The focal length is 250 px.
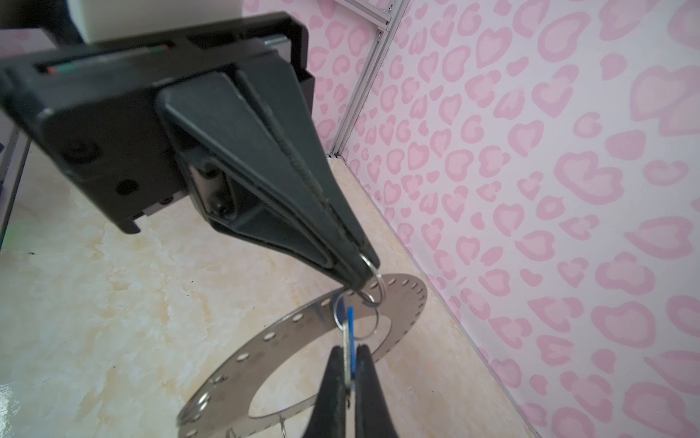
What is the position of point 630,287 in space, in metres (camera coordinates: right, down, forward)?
(0.452, 0.101, 0.392)

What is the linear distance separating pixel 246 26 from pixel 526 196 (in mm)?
559

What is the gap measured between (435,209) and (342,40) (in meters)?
0.509

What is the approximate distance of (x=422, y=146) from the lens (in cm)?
66.1

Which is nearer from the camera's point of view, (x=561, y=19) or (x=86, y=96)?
(x=86, y=96)

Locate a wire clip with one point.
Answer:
(374, 280)

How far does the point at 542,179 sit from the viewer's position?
0.469m

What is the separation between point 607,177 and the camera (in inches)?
15.86

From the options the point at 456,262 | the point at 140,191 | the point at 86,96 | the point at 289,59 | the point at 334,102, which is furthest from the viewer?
the point at 334,102

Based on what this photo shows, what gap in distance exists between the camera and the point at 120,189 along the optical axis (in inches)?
3.49

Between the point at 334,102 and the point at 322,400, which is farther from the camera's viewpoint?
the point at 334,102

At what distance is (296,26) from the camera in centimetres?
11.0

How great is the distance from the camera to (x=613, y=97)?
0.394 m

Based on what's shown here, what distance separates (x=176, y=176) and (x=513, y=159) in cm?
58.3

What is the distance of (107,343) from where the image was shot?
30.4 cm

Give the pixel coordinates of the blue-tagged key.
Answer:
[351,326]

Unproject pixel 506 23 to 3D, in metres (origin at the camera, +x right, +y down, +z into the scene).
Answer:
(0.322, -0.374, 0.499)

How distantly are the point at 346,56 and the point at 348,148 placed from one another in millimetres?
270

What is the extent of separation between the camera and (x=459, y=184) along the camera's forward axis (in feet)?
1.941
